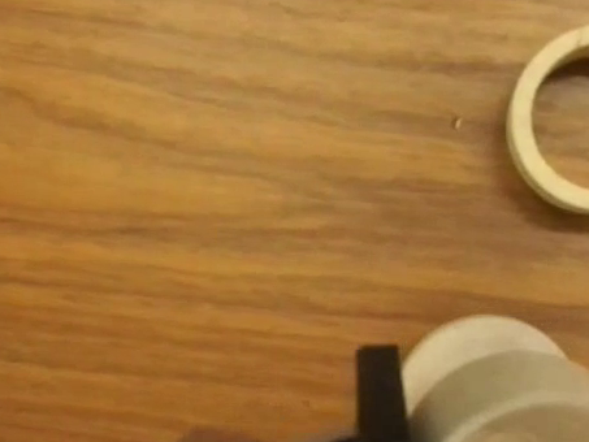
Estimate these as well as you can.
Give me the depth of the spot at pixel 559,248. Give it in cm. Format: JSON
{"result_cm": 22.0}

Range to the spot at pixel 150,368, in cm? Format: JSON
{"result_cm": 23.4}

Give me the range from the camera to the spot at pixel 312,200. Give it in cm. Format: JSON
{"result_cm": 23.0}

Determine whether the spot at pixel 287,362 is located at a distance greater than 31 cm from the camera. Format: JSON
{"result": false}

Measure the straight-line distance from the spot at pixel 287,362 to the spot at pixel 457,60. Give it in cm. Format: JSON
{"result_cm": 8.2}

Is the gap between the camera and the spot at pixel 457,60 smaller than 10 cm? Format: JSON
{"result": false}

